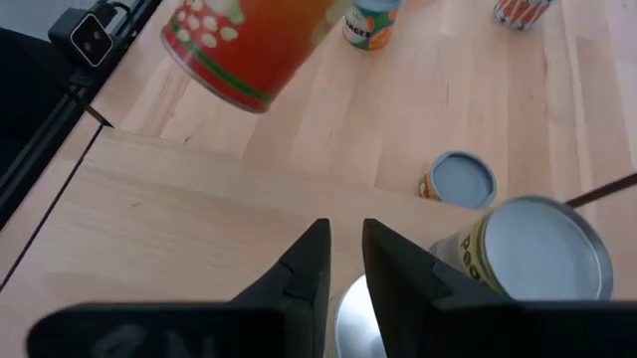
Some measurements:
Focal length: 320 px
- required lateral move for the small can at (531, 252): right
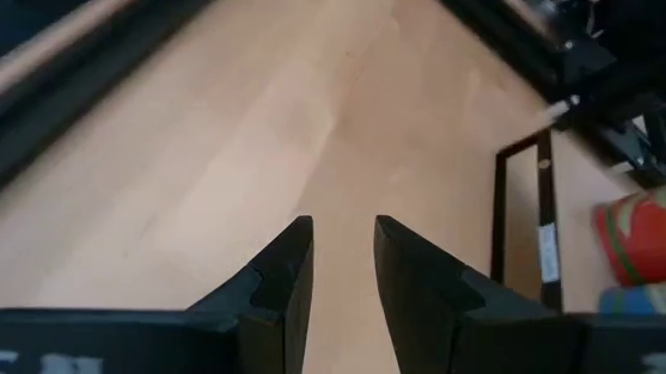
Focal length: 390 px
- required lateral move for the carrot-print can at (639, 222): right
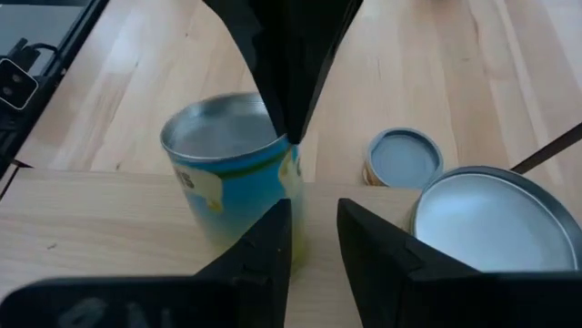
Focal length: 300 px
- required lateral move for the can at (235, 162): left
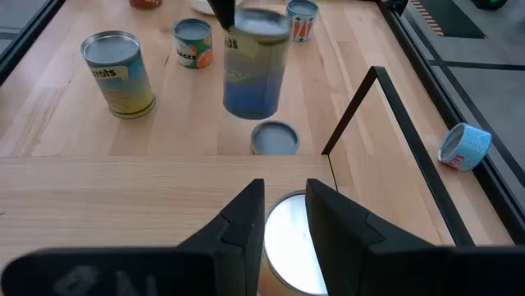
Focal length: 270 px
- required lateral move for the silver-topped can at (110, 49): left
